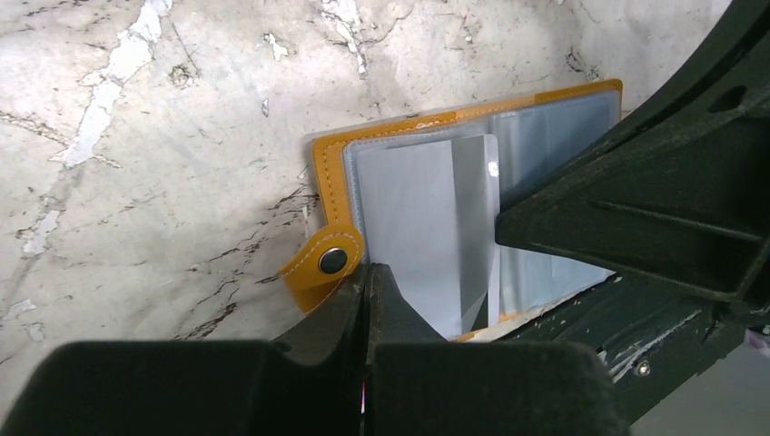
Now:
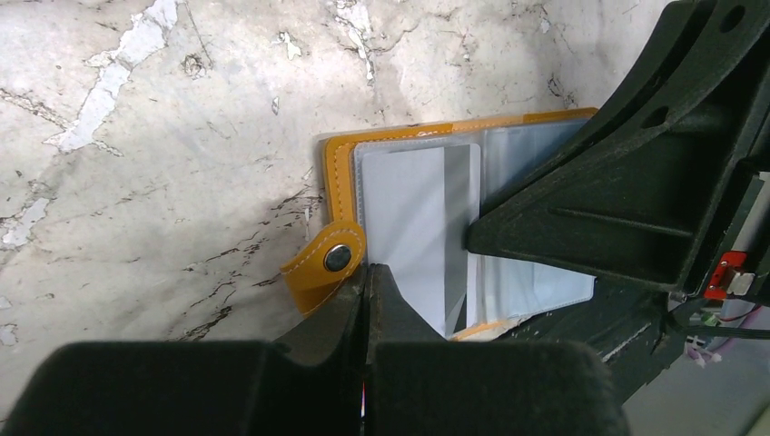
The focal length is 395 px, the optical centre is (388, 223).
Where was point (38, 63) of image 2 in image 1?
[37, 87]
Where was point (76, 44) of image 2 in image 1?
[70, 66]
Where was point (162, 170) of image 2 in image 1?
[160, 178]
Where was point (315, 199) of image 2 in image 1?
[312, 197]
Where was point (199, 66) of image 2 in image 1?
[186, 76]
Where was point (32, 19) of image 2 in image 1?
[28, 47]
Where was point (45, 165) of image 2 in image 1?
[53, 180]
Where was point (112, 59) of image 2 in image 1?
[103, 77]
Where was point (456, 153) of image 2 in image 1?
[459, 142]
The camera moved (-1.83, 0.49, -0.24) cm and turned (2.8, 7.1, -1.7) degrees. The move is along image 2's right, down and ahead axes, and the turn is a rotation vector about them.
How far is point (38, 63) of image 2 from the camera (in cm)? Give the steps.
Same point in image 1: (37, 87)
Lens distortion: small
With the camera's turn undone = (37, 87) rotated by (-2.8, -7.1, 1.7) degrees = (-50, 80)
Parallax in x = -50 − 38 = -88 px
Pixels from centre = -50 − 388 = -438 px
Depth = (focal length × move right − pixels from centre × move ahead) ÷ parallax = (395 × (-1.83) − (-438) × (-0.24)) ÷ (-88) = (-722.85 − 105.12) ÷ (-88) = -827.97 ÷ (-88) = 9.4 cm
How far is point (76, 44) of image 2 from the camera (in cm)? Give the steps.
Same point in image 1: (70, 66)
Lens distortion: small
With the camera's turn undone = (70, 66) rotated by (-2.8, -7.1, 1.7) degrees = (-7, 60)
Parallax in x = -7 − 76 = -83 px
Pixels from centre = -7 − 388 = -395 px
Depth = (focal length × move right − pixels from centre × move ahead) ÷ parallax = (395 × (-1.83) − (-395) × (-0.24)) ÷ (-83) = (-722.85 − 94.8) ÷ (-83) = -817.65 ÷ (-83) = 9.9 cm
